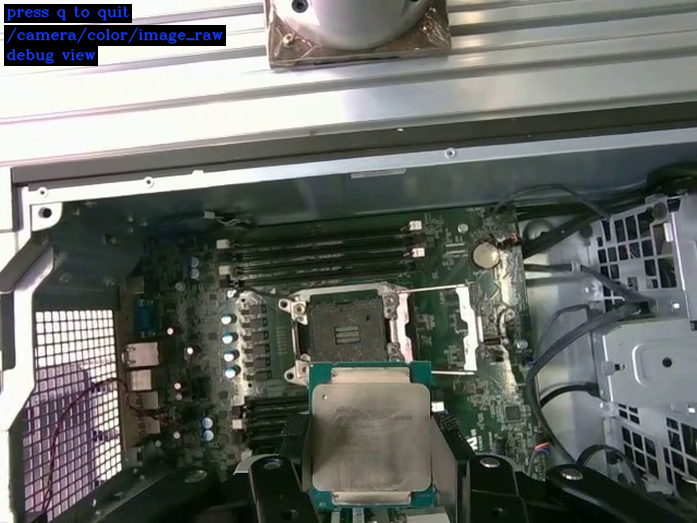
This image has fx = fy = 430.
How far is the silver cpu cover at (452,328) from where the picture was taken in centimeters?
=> 33.6 centimeters
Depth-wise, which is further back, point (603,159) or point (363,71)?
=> point (363,71)
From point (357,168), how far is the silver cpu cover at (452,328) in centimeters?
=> 18.5 centimeters
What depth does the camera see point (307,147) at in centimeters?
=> 19.5 centimeters
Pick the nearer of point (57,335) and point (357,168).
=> point (357,168)
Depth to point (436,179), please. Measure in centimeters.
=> 26.0 centimeters
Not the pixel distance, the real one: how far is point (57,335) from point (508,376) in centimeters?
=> 30.7 centimeters
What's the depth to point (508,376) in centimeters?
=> 33.3 centimeters
